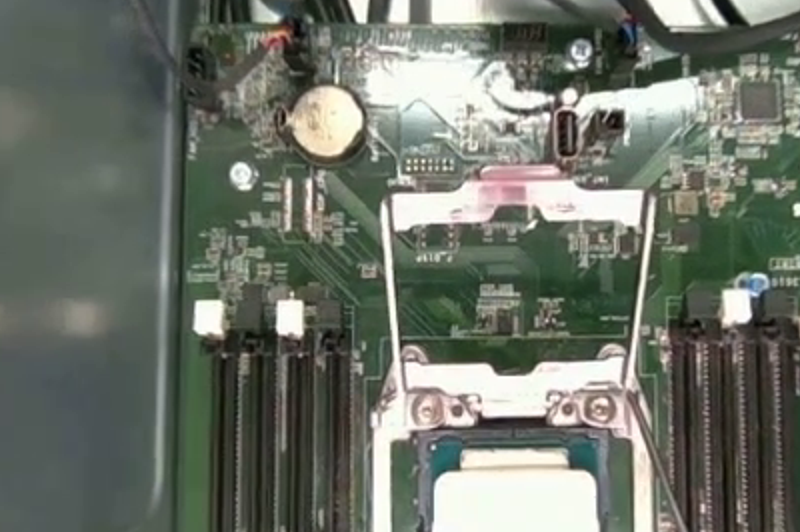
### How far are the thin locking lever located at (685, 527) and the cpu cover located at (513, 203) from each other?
3.9 inches

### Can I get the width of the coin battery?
0.9 inches

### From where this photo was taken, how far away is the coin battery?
8.5 inches

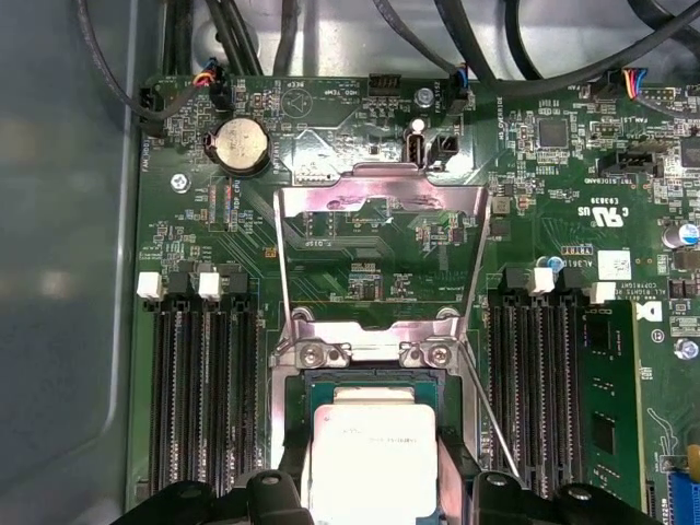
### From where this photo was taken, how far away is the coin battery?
6.4 inches

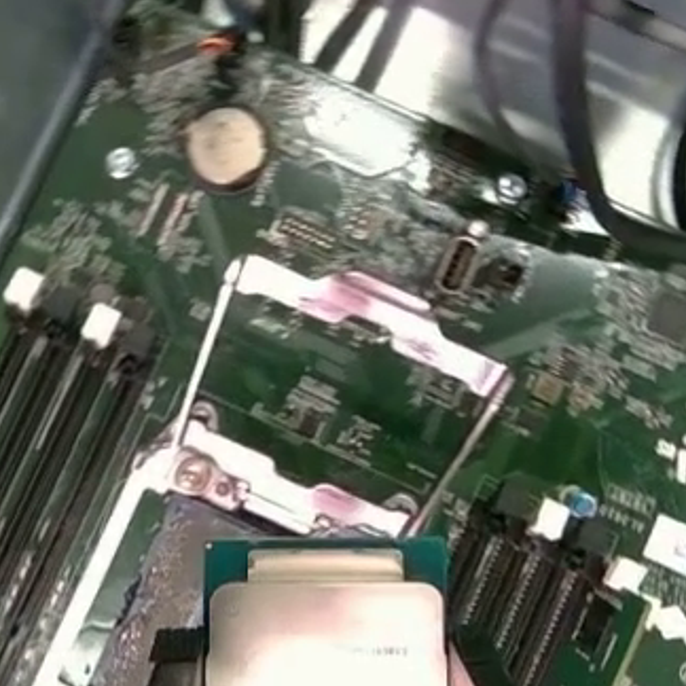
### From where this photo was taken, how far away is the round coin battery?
8.4 inches

